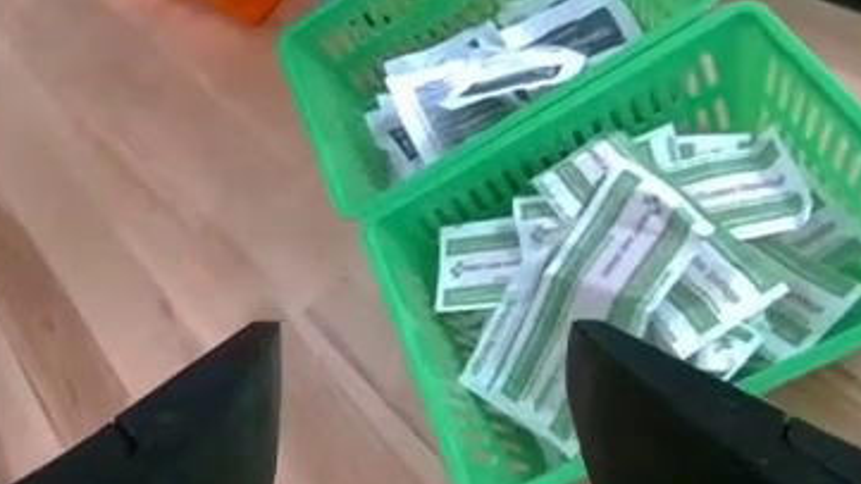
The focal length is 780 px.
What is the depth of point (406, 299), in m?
0.262
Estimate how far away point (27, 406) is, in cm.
39.9
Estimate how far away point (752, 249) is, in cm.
22.2
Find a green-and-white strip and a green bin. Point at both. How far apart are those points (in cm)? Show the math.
Green-and-white strip: pixel (478, 244), depth ~ 27.3 cm
Green bin: pixel (733, 75), depth ~ 26.4 cm
Difference in the image plane ~ 10.4 cm
Depth difference = 27.3 - 26.4 = 0.9 cm
Total distance = sqrt(difference in the image plane**2 + depth difference**2) = sqrt(10.4**2 + 0.9**2) = 10.4 cm
